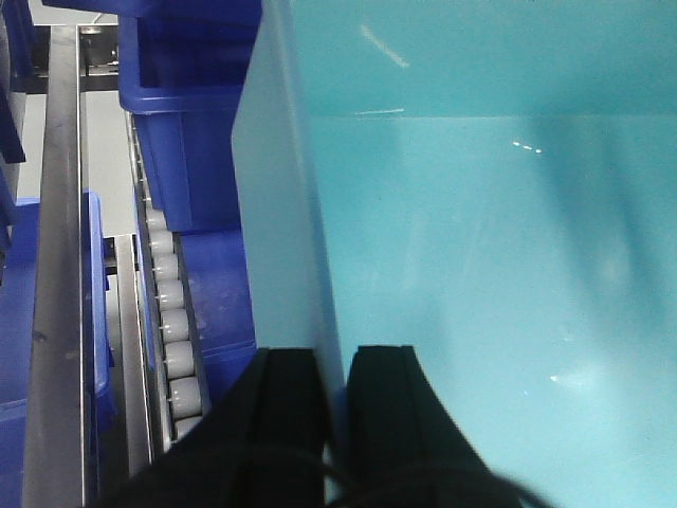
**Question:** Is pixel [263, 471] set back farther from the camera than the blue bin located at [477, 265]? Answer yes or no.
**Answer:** no

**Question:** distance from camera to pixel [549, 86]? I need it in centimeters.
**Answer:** 25.3 cm

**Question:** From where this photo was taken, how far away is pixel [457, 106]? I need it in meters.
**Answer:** 0.248 m

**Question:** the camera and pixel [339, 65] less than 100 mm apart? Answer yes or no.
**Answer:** no

